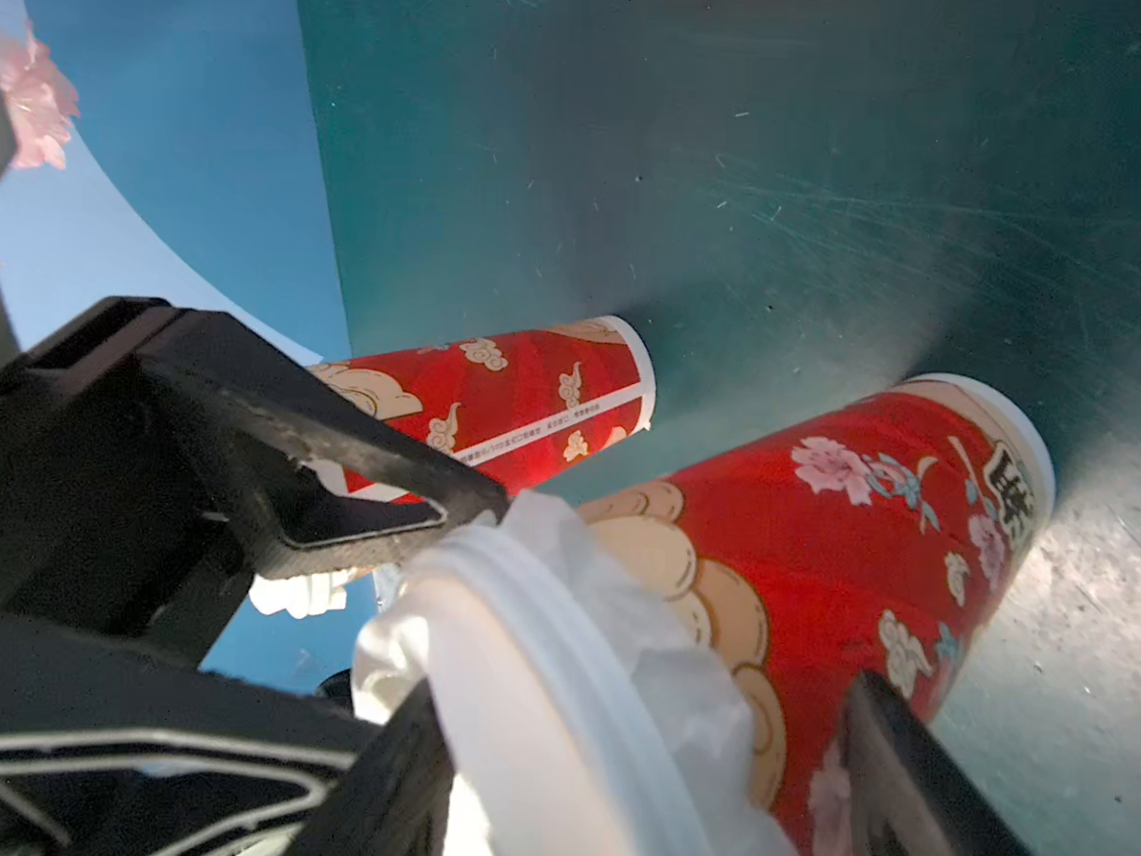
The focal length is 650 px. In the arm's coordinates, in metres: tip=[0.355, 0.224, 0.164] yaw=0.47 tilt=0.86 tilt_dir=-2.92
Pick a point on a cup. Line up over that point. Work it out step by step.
Cup: pixel (829, 550)
Going straight down, the gripper lands at: (637, 723)
Gap right in the image ≈ 0.002 m
Gap up in the image ≈ 0.011 m
Image right, in the arm's axes = (cos(yaw), sin(yaw)) = (cos(0.47), sin(0.47)) = (0.892, 0.453)
Image up, in the arm's axes = (-sin(yaw), cos(yaw)) = (-0.453, 0.892)
Move = gap right × image right + gap up × image up = 0.002 × (0.892, 0.453) + 0.011 × (-0.453, 0.892) = (-0.003, 0.011) m
Target = tip + move = (0.355, 0.224) + (-0.003, 0.011) = (0.352, 0.235) m
Length of the move = √((-0.003)² + 0.011²) = 0.011 m
Lined up already (within 0.02 m)? 0.011 < 0.02, so yes
